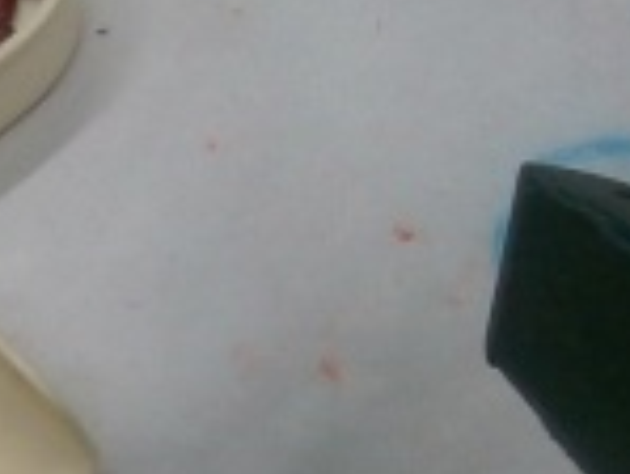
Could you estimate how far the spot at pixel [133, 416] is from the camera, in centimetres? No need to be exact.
15 centimetres from the camera.
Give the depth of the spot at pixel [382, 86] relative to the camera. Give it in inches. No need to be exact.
I'd estimate 7 inches.
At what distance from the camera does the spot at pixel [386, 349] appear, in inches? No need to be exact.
Roughly 6 inches.
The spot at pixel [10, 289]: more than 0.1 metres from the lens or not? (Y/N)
Y
